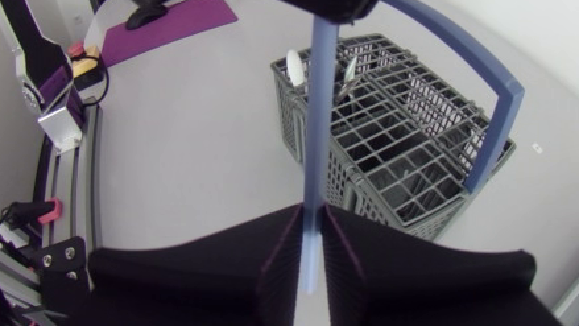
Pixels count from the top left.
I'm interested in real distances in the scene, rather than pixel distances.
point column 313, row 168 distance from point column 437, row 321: 2.5 inches.
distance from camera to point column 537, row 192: 12.1 inches.
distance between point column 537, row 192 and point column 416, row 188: 10.4 inches.
